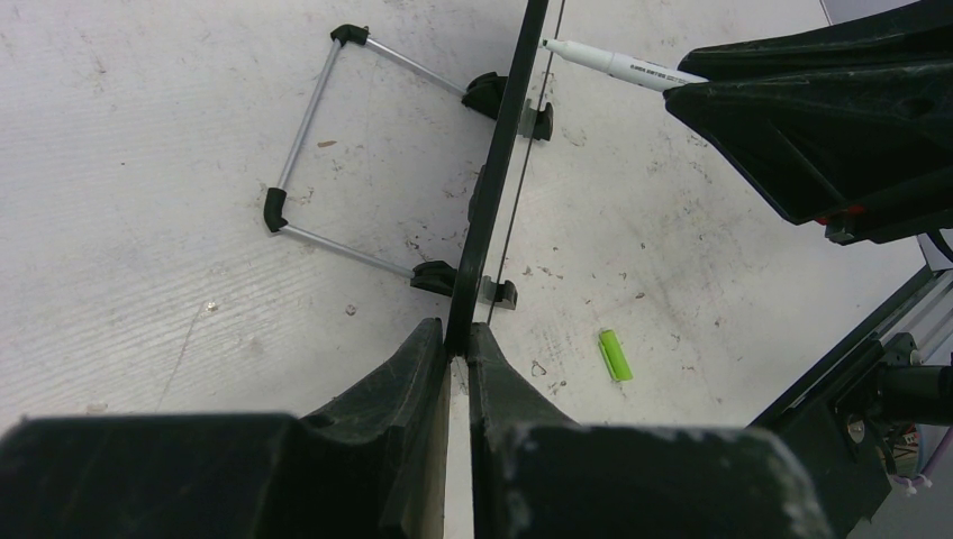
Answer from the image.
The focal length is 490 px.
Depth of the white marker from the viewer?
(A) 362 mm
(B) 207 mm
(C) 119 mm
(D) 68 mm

(B) 207 mm

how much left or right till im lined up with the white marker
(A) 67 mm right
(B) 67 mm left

(A) 67 mm right

